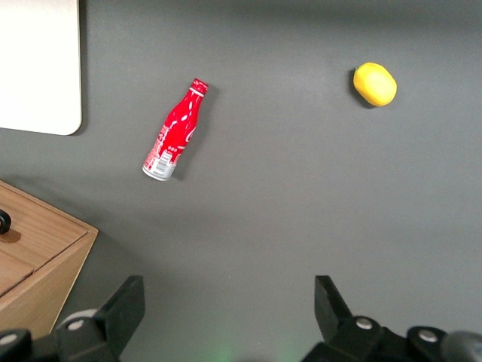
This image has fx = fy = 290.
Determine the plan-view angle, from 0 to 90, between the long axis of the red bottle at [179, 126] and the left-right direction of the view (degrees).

~60 deg

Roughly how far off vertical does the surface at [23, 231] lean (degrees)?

~7 deg

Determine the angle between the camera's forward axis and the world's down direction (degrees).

~14 deg

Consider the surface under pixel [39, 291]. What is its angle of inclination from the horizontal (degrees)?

~86 deg

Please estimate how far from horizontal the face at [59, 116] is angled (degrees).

~1 deg

